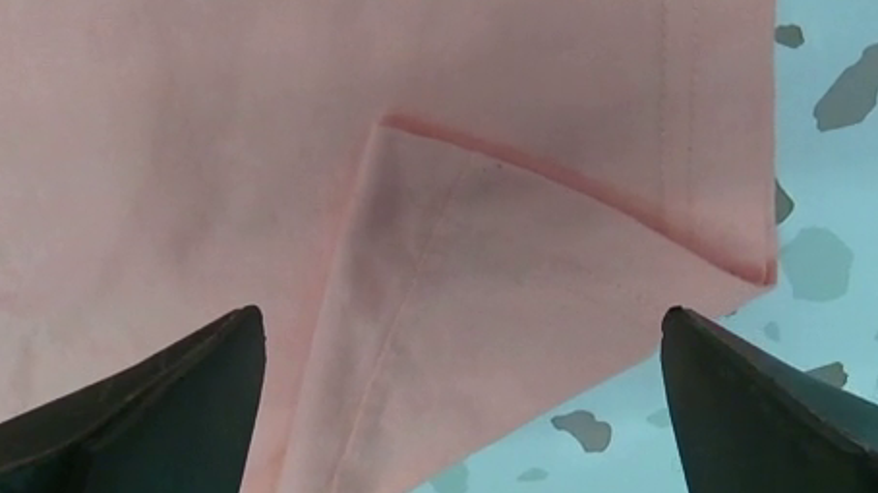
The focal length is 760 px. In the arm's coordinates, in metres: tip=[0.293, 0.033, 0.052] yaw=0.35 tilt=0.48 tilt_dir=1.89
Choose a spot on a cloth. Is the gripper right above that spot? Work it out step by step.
Cloth: pixel (378, 49)
Where the gripper would land: (460, 237)
Offset right in the image ≈ -0.018 m
Offset up in the image ≈ 0.046 m
Image right, in the arm's axes = (cos(yaw), sin(yaw)) = (cos(0.35), sin(0.35)) = (0.939, 0.343)
Image up, in the arm's axes = (-sin(yaw), cos(yaw)) = (-0.343, 0.939)
Move = offset right · image right + offset up · image up = -0.018 · (0.939, 0.343) + 0.046 · (-0.343, 0.939) = (-0.033, 0.037) m
New position = tip + move = (0.293, 0.033) + (-0.033, 0.037) = (0.260, 0.070) m
Distance to move = √((-0.033)² + 0.037²) = 0.050 m
Lined up (within 0.02 m)? 0.050 ≥ 0.02, so no
